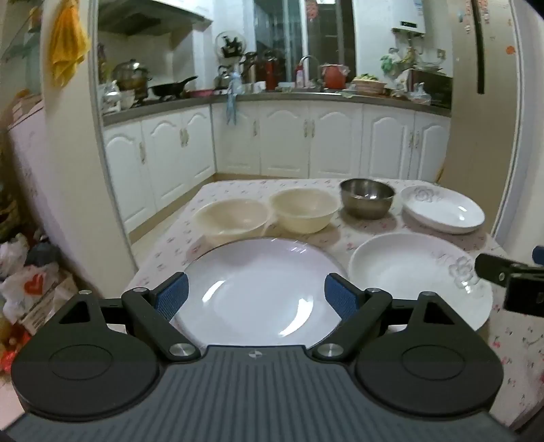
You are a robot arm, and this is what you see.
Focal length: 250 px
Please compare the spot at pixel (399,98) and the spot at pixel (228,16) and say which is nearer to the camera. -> The spot at pixel (399,98)
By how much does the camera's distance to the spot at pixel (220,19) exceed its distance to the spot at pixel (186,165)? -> 0.30 m
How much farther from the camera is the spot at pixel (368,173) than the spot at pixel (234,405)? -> 1.69 m
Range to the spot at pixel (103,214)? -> 0.72 m
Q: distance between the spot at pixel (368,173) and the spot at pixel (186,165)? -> 1.25 m
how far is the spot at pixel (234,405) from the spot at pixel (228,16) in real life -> 2.50 m
